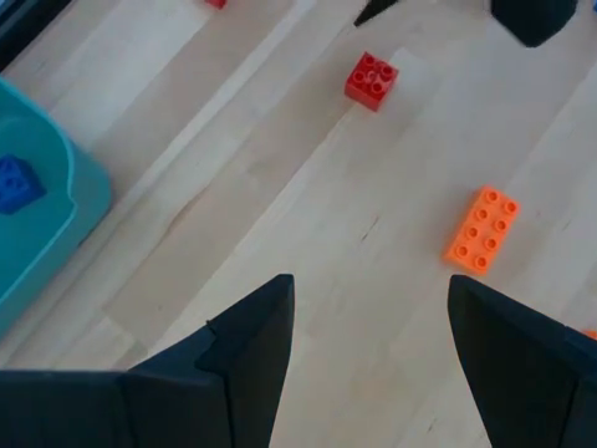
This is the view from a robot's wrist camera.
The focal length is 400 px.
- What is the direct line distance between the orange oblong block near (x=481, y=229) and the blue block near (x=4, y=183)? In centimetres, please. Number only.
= 35.2
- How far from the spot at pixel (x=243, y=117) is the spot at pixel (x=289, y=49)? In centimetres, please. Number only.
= 7.2
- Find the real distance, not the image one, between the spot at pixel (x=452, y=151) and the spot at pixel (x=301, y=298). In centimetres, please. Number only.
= 17.1
